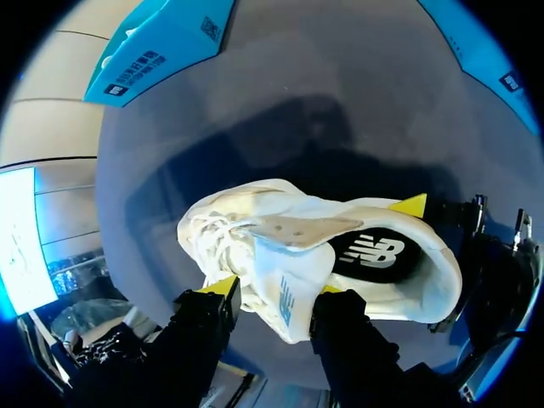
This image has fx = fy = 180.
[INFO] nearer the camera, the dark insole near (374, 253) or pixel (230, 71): The dark insole near (374, 253)
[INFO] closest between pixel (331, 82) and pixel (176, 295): Pixel (331, 82)
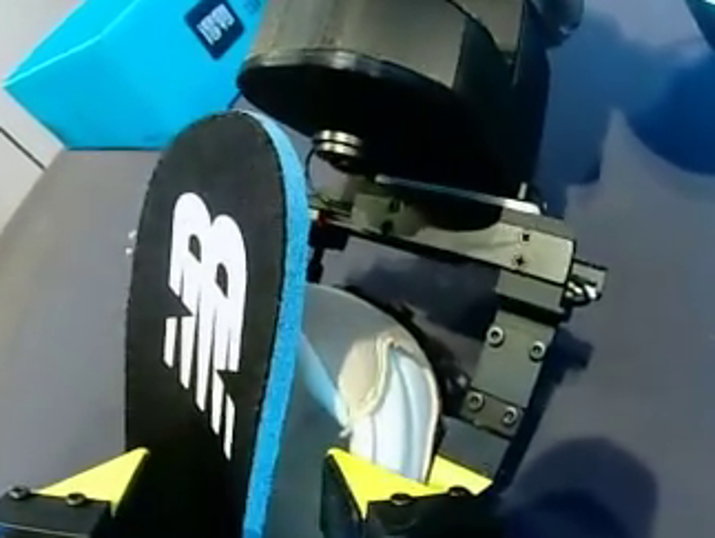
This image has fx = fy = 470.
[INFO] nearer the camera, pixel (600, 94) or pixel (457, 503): Pixel (457, 503)
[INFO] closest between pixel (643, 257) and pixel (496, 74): Pixel (496, 74)
